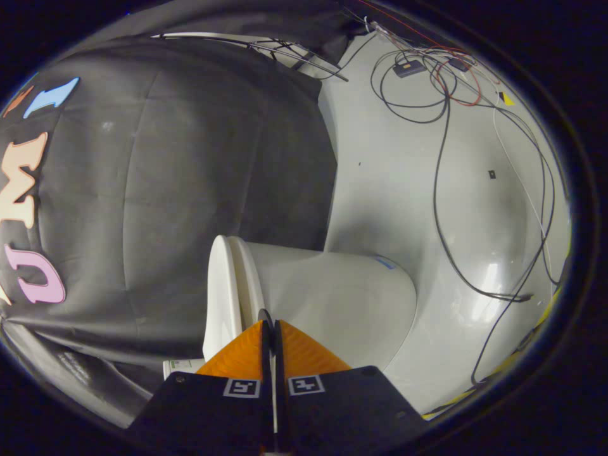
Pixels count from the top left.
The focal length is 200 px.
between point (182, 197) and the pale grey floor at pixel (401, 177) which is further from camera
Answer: Point (182, 197) is the more distant one.
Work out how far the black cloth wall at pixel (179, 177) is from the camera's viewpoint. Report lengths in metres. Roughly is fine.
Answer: Its depth is about 0.39 metres.
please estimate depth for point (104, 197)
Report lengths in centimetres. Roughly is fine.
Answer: It's roughly 31 centimetres from the lens.
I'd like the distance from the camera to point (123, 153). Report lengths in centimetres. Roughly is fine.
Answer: Looks like 31 centimetres.
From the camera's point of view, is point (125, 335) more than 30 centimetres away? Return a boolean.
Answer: true
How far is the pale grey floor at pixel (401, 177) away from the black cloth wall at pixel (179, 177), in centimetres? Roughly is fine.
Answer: Estimated: 47 centimetres.
